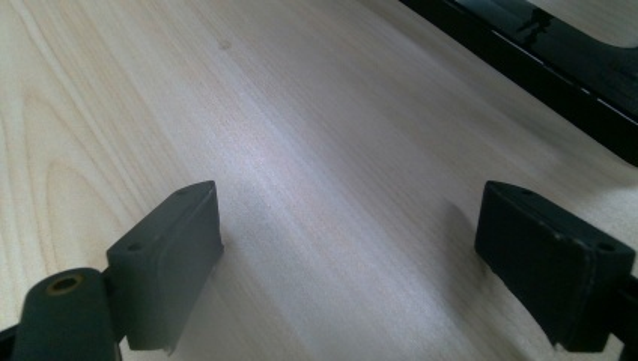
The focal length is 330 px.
The spot at pixel (285, 273) is at a depth of 99 mm.
The depth of the spot at pixel (369, 342) minus the depth of the brass-coloured rivet located at (65, 285) comes out to 32 mm.
The camera's distance to the spot at pixel (149, 134) comes out to 124 mm.
The camera sees the spot at pixel (303, 310) at a depth of 93 mm.
Seen from the camera, the spot at pixel (334, 148) lies at a depth of 120 mm.
The spot at pixel (379, 32) has a depth from the camera of 149 mm.
From where the picture was taken, the spot at pixel (393, 80) is about 135 mm away.
Taking depth into account, the brass-coloured rivet located at (65, 285) and the spot at pixel (285, 273) are 55 mm apart.
